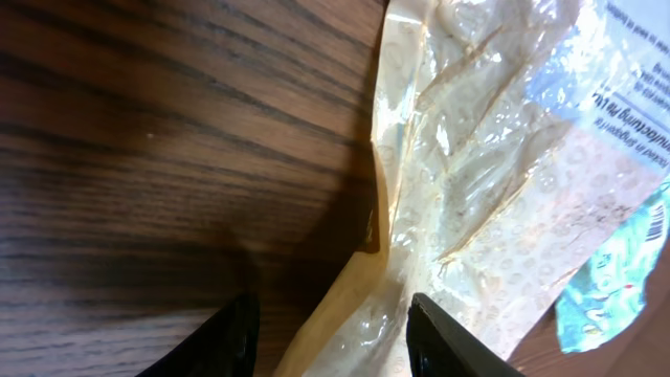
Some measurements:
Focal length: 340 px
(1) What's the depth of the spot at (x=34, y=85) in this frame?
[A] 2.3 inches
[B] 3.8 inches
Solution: A
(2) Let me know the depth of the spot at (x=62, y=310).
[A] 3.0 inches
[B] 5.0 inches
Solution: A
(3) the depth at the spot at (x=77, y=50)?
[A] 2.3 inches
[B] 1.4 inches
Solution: A
